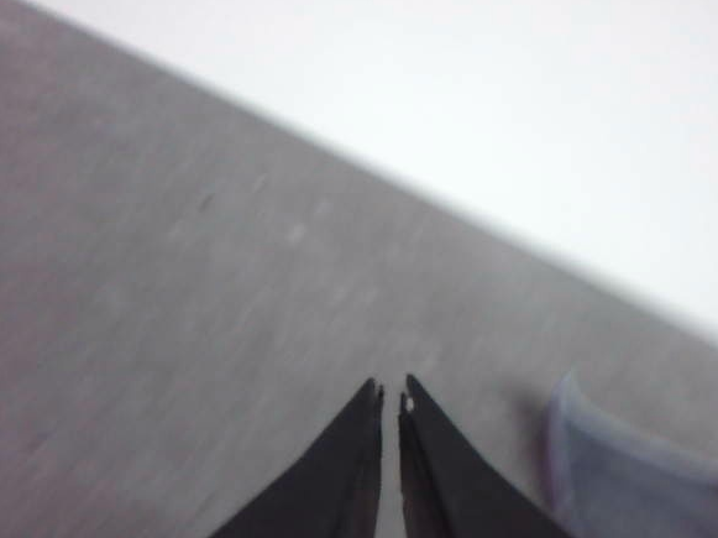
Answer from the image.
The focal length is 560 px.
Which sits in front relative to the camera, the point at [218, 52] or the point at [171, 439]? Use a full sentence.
When the point at [218, 52] and the point at [171, 439] are compared by distance to the camera, the closer is the point at [171, 439].
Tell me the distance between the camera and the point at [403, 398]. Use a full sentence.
From the lens, the point at [403, 398] is about 14.0 centimeters away.
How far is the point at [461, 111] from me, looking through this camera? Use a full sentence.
From the look of it, the point at [461, 111] is 69.0 centimeters from the camera.
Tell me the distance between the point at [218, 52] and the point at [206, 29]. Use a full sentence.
Going straight from the point at [218, 52] to the point at [206, 29] covers 2.7 centimeters.
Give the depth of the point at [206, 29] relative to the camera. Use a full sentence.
Relative to the camera, the point at [206, 29] sits at a depth of 65.8 centimeters.
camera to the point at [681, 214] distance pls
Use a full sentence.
Seen from the camera, the point at [681, 214] lies at a depth of 73.1 centimeters.
